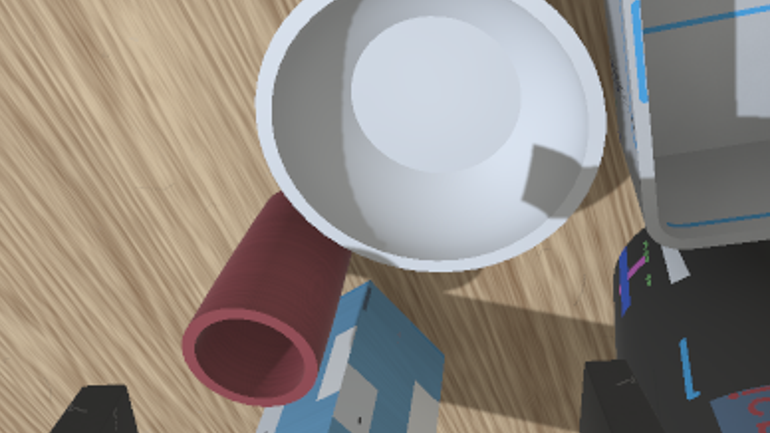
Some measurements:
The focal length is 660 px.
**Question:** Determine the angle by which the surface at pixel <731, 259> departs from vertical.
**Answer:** 6 degrees

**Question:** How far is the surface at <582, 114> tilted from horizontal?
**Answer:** 67 degrees

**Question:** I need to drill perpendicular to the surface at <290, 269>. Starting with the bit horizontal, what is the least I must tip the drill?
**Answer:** 1 degree

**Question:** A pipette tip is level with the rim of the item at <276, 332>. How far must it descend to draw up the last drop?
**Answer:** 5.2 cm

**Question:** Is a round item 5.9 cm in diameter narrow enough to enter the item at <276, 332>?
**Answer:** no

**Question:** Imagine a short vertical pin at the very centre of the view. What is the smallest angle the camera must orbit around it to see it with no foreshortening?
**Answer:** 54 degrees

